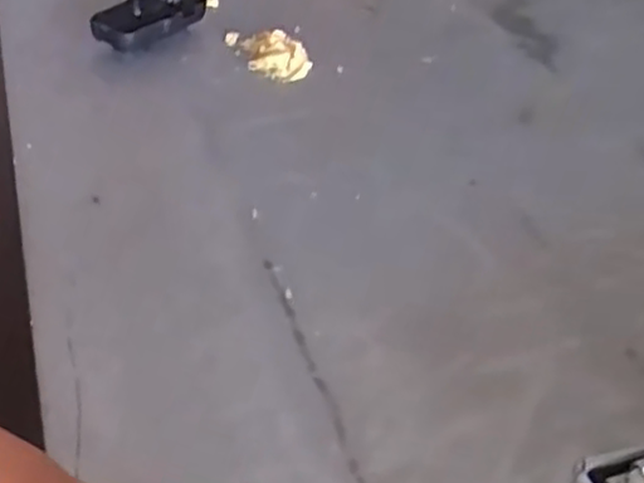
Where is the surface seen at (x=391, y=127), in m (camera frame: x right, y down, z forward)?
(0.049, -0.087, 0.646)

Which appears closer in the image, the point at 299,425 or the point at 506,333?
the point at 299,425

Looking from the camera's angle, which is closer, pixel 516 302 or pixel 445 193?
pixel 516 302

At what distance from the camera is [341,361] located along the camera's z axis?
1.455ft

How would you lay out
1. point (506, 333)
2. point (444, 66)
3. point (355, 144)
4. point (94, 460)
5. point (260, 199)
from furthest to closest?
1. point (444, 66)
2. point (355, 144)
3. point (260, 199)
4. point (506, 333)
5. point (94, 460)

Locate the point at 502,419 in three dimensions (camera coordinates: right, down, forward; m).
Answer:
(0.092, 0.096, 0.430)

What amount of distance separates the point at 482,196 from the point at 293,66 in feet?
0.71

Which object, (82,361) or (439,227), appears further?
(439,227)

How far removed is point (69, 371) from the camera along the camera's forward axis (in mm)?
404

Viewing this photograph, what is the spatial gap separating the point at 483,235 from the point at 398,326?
0.370 feet

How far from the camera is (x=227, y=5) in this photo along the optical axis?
884 millimetres

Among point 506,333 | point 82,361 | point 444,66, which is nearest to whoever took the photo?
point 82,361

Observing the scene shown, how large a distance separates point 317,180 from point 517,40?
27.8cm

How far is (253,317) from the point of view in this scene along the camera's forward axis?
0.47 m

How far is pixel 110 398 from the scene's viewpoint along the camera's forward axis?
1.316ft

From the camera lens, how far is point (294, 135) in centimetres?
62.0

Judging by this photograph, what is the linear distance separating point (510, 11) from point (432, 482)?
21.81 inches

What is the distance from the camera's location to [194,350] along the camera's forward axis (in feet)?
1.47

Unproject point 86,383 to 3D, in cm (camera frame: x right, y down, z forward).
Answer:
(-12.9, 7.8, 40.3)

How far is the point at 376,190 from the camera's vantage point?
572mm

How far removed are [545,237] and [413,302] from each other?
0.366 ft

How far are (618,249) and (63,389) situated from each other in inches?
14.26

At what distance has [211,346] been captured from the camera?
45.0cm
